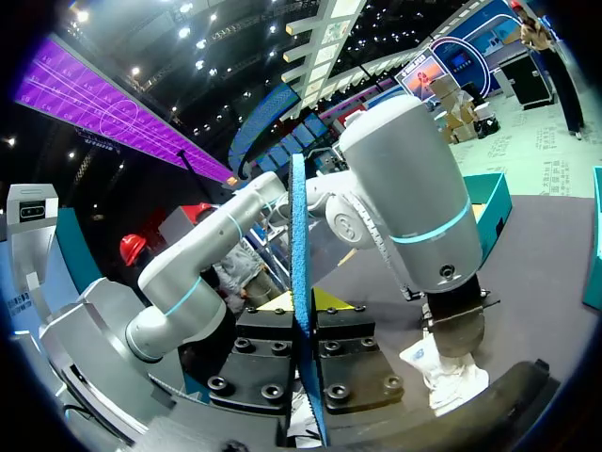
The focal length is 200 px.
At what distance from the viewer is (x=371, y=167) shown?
14.8 cm

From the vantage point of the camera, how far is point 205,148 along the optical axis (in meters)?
7.498

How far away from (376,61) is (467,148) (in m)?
6.935

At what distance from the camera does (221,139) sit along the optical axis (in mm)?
7653

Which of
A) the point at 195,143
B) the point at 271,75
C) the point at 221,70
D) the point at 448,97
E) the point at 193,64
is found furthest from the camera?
the point at 195,143

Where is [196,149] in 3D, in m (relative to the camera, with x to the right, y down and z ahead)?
(-4.450, -2.753, 6.943)

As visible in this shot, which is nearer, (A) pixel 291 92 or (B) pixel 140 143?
(B) pixel 140 143

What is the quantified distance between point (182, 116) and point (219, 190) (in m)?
3.548

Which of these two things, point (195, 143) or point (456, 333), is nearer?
point (456, 333)

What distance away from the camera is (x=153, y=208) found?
5.911 meters

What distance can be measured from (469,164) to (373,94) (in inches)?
273.74

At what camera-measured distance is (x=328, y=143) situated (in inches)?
311.27

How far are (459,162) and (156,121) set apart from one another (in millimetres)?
7967

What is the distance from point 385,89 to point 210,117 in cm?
758.9

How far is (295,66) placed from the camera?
20.467 feet

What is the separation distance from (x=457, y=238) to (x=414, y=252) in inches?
1.72

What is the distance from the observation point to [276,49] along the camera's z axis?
4971 millimetres

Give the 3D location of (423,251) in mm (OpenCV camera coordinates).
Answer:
(106, 31, 154)

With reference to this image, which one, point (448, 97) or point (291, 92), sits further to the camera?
point (291, 92)

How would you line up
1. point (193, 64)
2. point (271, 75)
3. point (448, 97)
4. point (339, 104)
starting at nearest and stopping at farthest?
1. point (448, 97)
2. point (193, 64)
3. point (271, 75)
4. point (339, 104)

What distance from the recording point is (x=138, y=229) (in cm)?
531.8

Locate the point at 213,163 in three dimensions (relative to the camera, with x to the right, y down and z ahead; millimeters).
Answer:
(-3855, -2256, 7606)

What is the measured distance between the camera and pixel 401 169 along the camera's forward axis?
135mm
